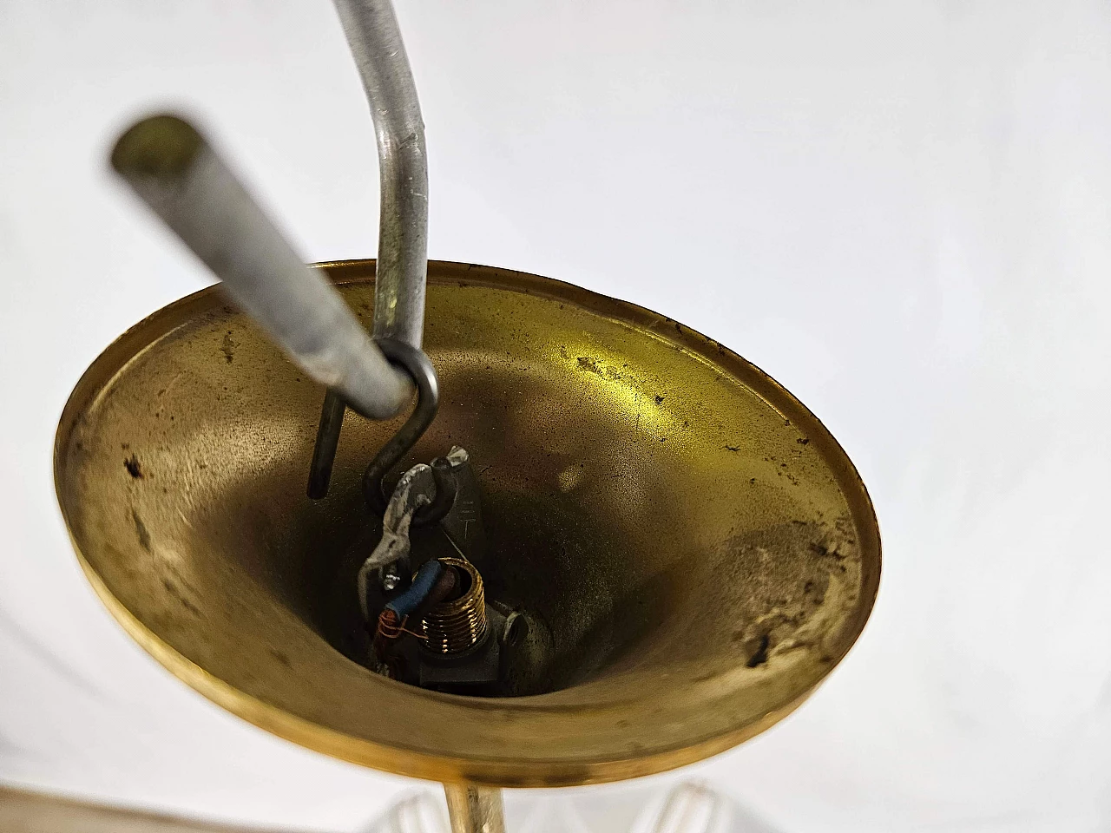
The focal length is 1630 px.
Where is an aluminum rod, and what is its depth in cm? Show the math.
Position in the image: (256, 261)
Endpoints: (131, 127), (396, 412)
Size in the image = sqrt((396 - 131)^2 + (412 - 127)^2) = 389 px
Real size ≈ 4.6 cm
Distance from the camera = focal length * real size / size in the image = 1630 * 4.6 / 389 = 19.3 cm
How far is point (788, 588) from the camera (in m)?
0.251
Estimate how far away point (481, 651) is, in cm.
28.0
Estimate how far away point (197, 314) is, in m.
0.266
